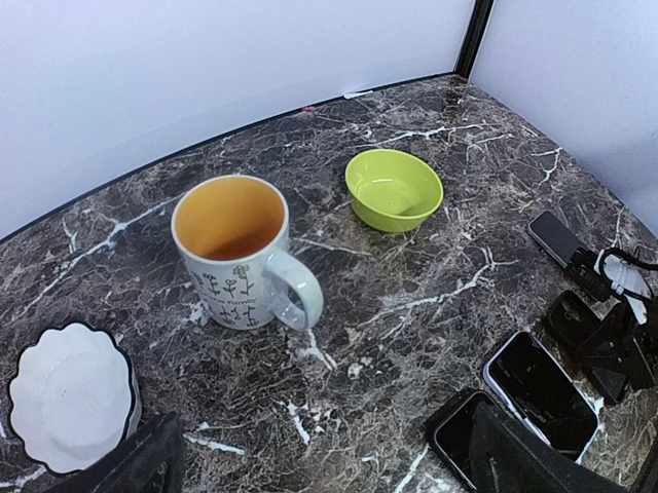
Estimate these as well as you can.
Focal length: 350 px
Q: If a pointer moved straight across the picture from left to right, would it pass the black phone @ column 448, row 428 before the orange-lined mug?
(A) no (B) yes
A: A
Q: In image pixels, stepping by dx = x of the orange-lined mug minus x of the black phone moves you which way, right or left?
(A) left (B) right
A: A
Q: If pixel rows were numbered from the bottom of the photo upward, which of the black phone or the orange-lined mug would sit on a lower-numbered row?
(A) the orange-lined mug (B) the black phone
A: B
